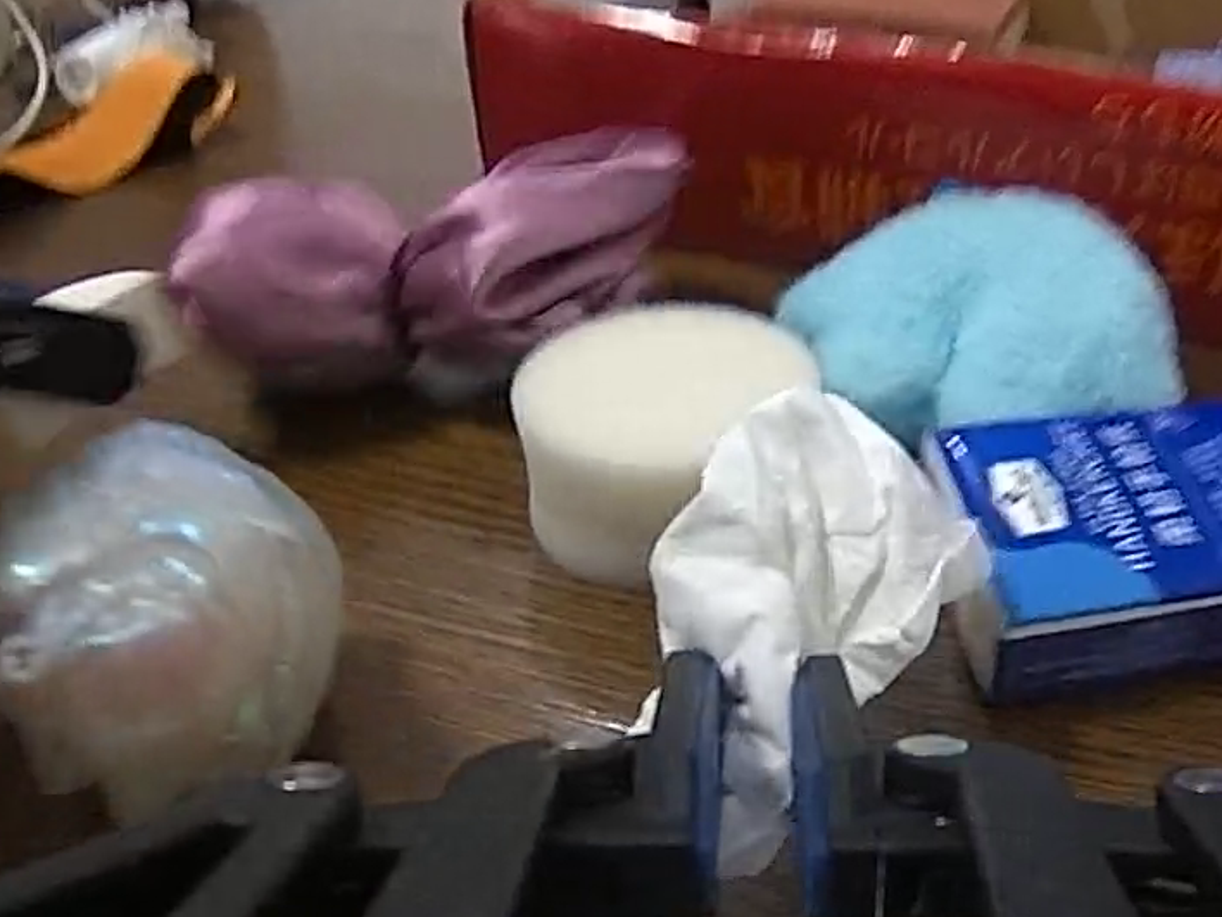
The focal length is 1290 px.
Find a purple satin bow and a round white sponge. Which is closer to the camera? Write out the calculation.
Purple satin bow: at (422, 261), depth: about 27.5 cm
Round white sponge: at (663, 460), depth: about 22.8 cm
Depths: 22.8 < 27.5
Closer to the camera: round white sponge
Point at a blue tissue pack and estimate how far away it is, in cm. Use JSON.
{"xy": [1146, 546], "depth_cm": 21.0}
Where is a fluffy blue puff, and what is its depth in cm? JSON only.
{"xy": [991, 304], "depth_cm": 26.9}
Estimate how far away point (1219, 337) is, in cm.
31.2
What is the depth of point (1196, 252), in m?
0.301
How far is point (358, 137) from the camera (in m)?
0.460
